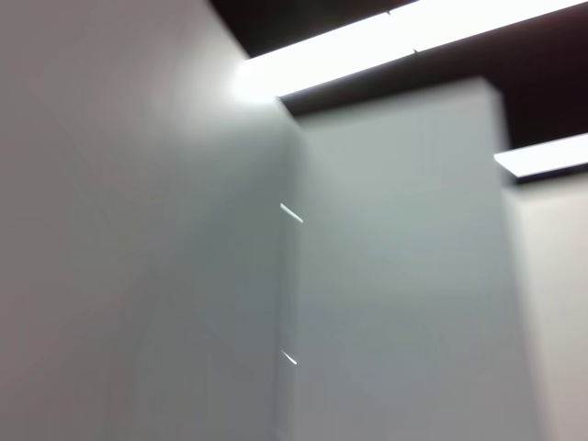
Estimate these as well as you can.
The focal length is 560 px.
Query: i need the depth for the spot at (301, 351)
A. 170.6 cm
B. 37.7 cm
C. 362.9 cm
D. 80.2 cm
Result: D.
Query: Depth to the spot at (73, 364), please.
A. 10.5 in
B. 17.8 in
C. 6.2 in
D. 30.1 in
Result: B.
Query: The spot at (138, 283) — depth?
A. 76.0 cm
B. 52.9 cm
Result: B.
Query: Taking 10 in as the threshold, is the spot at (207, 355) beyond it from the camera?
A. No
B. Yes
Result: B.
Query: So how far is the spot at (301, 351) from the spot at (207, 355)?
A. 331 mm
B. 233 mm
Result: B.
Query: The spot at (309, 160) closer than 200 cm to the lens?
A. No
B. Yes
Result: B.
